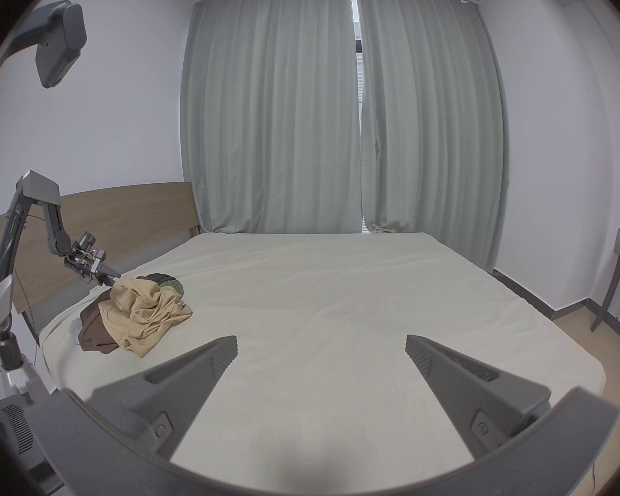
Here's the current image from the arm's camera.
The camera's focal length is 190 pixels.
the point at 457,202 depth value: 46.9 in
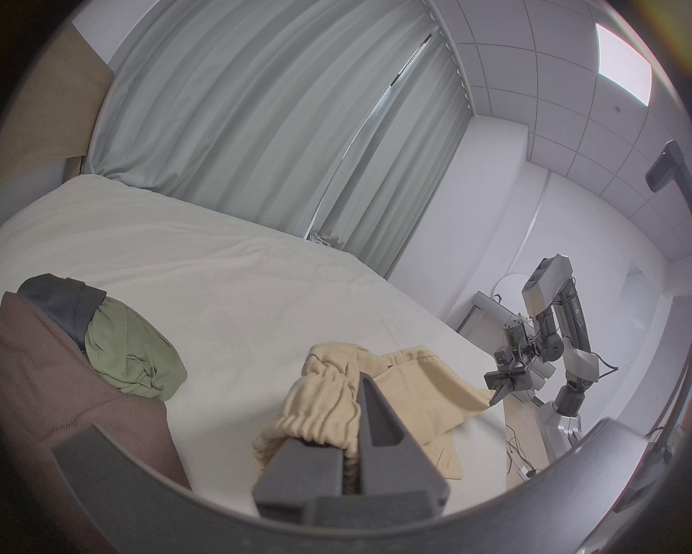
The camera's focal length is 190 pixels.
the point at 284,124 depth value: 32.6 in
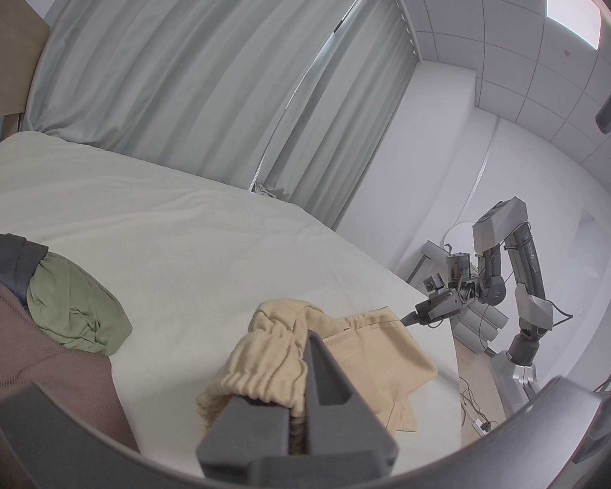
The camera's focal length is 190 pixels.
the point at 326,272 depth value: 25.2 in
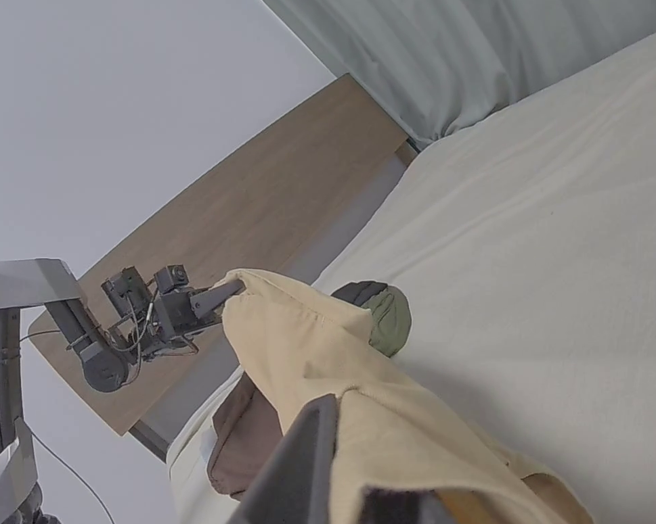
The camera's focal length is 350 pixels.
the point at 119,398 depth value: 33.9 in
